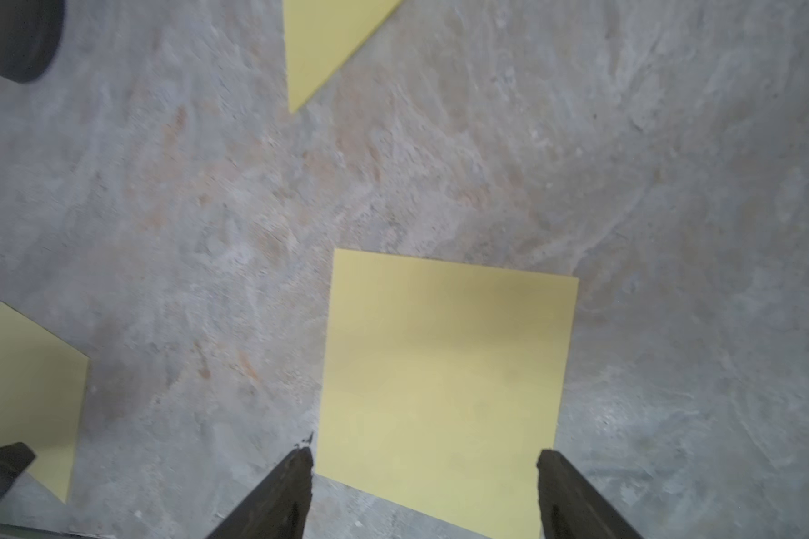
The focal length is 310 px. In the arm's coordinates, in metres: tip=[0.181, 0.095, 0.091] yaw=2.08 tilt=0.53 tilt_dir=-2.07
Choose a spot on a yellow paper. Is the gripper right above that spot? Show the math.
Yellow paper: pixel (450, 337)
Spot straight below the gripper: (469, 377)
Gap right in the image ≈ -0.012 m
Gap up in the image ≈ 0.022 m
Image right, in the arm's axes = (cos(yaw), sin(yaw)) = (cos(2.08), sin(2.08)) = (-0.487, 0.873)
Image up, in the arm's axes = (-sin(yaw), cos(yaw)) = (-0.873, -0.487)
Move = gap right * image right + gap up * image up = -0.012 * (-0.487, 0.873) + 0.022 * (-0.873, -0.487) = (-0.013, -0.021) m
Goal = tip + move = (0.181, 0.095) + (-0.013, -0.021) = (0.168, 0.074) m
Length of the move = sqrt((-0.013)^2 + (-0.021)^2) = 0.025 m
Lined up (within 0.02 m)? 0.025 >= 0.02, so no
